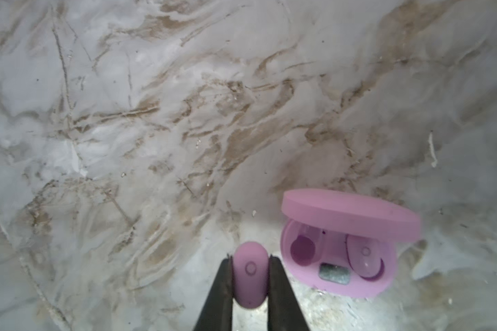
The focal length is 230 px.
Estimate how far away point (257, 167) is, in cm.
15.3
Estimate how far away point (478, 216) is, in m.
0.125
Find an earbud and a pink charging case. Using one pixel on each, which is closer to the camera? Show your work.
Earbud: at (364, 251), depth: about 11.5 cm
Pink charging case: at (343, 230), depth: about 9.0 cm
Compare the depths: 9.0 < 11.5
Closer to the camera: pink charging case
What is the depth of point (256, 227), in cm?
15.1
